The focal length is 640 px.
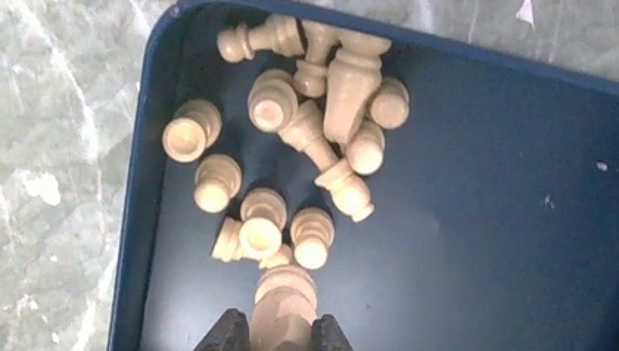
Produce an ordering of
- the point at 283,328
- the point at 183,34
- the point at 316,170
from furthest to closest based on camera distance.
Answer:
the point at 316,170 > the point at 183,34 > the point at 283,328

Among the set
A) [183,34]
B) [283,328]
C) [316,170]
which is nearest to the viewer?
[283,328]

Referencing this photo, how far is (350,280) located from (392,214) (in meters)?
0.031

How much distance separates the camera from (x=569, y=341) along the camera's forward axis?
0.245m

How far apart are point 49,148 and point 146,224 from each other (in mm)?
50

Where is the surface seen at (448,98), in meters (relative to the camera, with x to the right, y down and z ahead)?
(0.048, -0.026, 0.223)

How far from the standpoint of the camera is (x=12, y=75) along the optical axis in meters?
0.225

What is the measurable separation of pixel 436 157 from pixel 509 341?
0.266 ft

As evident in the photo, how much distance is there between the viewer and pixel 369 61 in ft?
0.636

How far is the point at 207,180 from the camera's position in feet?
0.672

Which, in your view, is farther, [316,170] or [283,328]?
[316,170]

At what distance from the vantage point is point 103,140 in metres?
0.230

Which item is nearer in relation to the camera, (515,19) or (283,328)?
(283,328)

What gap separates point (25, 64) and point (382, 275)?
0.148 m

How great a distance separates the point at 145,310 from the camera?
0.797 ft

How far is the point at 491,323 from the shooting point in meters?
0.244

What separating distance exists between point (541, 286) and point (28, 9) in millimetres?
208

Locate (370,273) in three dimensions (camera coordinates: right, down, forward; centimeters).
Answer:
(2.3, 3.8, 24.0)

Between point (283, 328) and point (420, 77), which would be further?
point (420, 77)

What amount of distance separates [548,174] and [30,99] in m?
0.186

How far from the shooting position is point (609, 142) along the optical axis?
22.5 cm

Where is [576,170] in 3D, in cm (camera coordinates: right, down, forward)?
(9.6, -0.2, 22.8)

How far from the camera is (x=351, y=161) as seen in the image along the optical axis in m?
0.204
